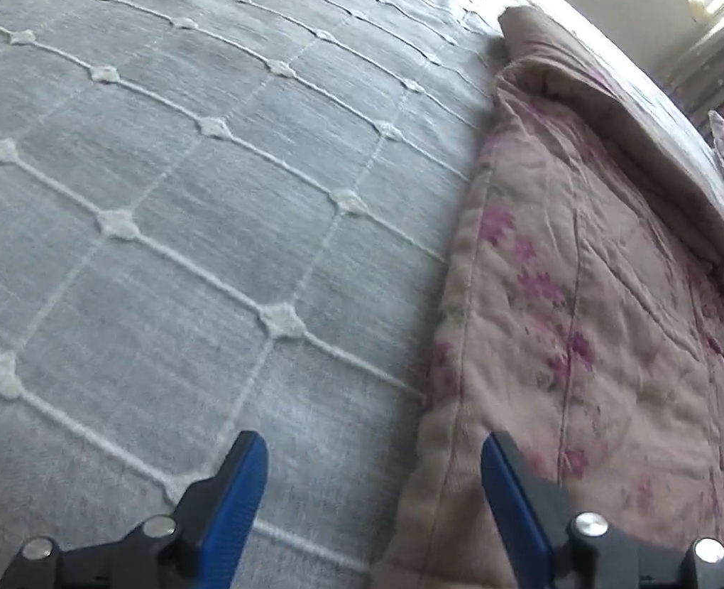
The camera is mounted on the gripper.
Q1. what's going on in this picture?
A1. a gripper with two blue-padded fingers is over a grey fabric with a raised white grid, next to a folded pink floral quilt.

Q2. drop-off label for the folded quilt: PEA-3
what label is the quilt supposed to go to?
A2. PEA-3

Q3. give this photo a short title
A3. floral quilt on a grey bedspread

Q4. What is the depth value of the spot at pixel (86,471) in metres?
A4. 0.100 m

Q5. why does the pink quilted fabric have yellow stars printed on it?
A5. it doesn't have yellow stars, it has darker pink-purple flowers.

Q6. Less than 0.089 m from the camera: is that where the spot at pixel (312,288) is?
A6. no

